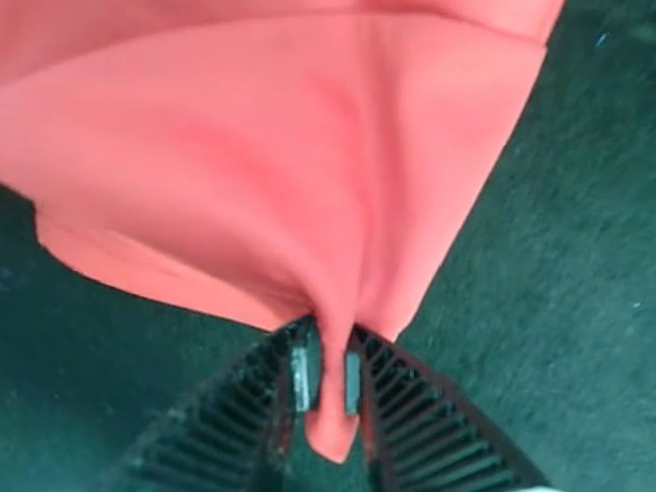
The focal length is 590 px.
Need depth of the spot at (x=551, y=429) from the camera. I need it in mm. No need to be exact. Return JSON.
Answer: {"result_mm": 201}
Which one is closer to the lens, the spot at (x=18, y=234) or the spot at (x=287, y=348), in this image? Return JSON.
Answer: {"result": "spot at (x=287, y=348)"}
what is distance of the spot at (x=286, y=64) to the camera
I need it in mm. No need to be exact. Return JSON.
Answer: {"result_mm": 154}
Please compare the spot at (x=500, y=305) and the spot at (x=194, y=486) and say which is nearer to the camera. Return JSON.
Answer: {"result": "spot at (x=194, y=486)"}
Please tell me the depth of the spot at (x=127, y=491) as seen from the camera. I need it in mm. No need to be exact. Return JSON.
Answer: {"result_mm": 84}
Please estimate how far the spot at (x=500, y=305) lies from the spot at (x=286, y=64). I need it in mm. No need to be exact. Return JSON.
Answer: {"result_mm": 98}
